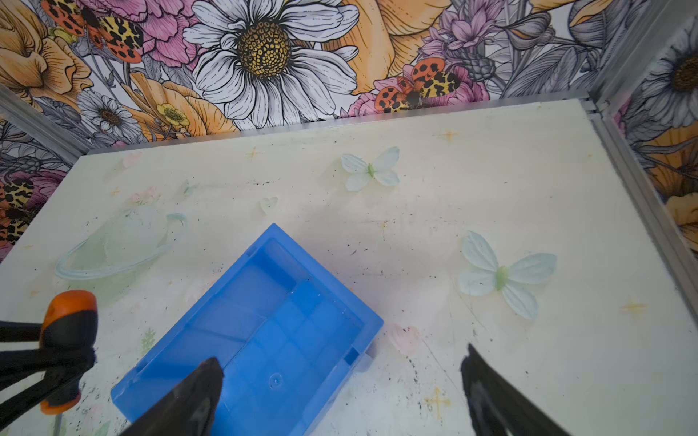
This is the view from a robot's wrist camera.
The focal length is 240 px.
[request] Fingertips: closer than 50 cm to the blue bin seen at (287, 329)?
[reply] yep
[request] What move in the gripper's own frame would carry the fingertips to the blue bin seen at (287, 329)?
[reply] left: 7.0 cm; down: 16.8 cm; forward: 17.3 cm
